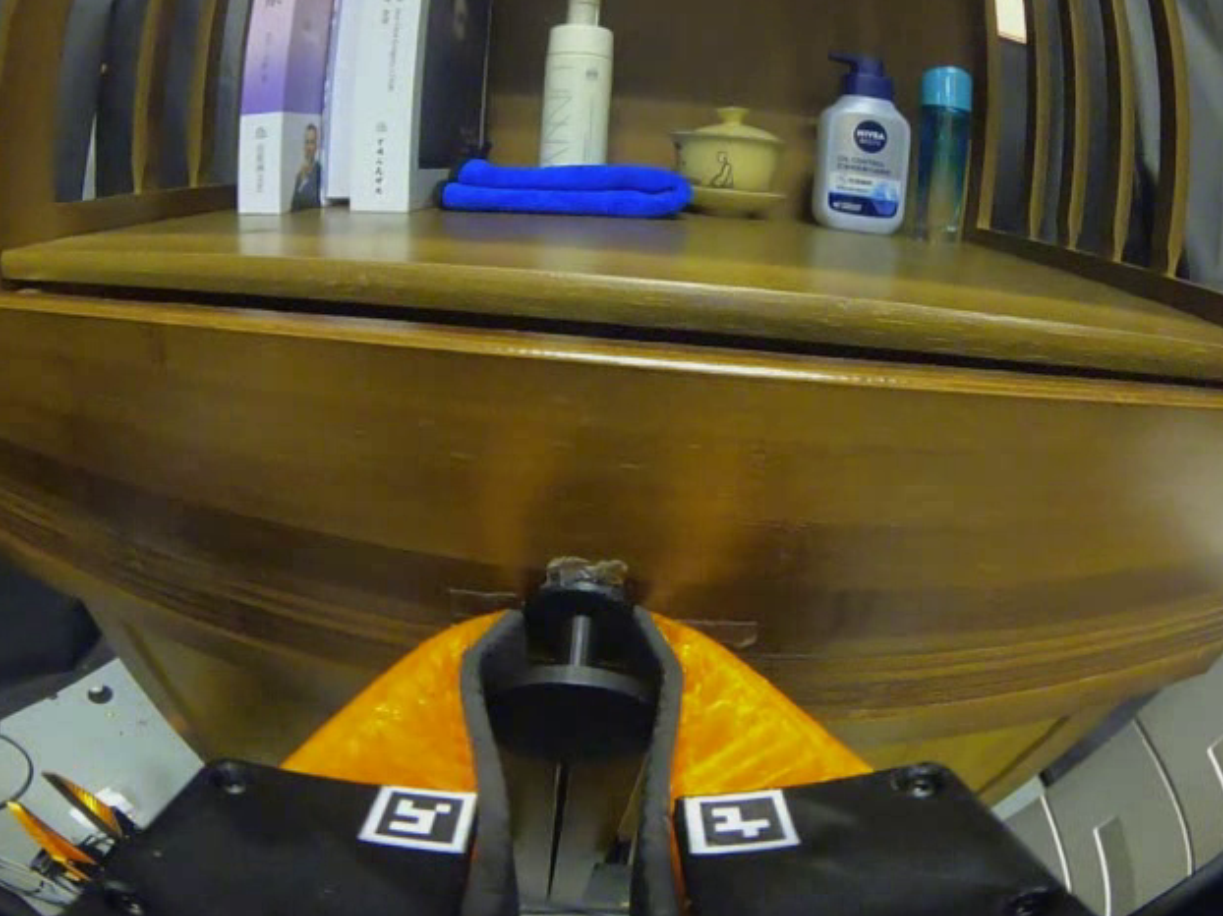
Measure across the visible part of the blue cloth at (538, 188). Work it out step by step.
Real span: about 13.2 cm
Opposite edges: (445, 186), (691, 193)
Span in pixels = sqrt((691 - 445)^2 + (193 - 186)^2) = 246 px
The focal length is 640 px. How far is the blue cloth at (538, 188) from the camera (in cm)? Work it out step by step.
Distance = focal length * real span / span in pixels = 640 * 13.2 / 246 = 34.3 cm
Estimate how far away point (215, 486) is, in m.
0.157
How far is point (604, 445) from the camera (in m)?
0.144
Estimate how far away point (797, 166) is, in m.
0.454
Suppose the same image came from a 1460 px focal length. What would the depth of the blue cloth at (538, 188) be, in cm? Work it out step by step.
Distance = focal length * real span / span in pixels = 1460 * 13.2 / 246 = 78.3 cm
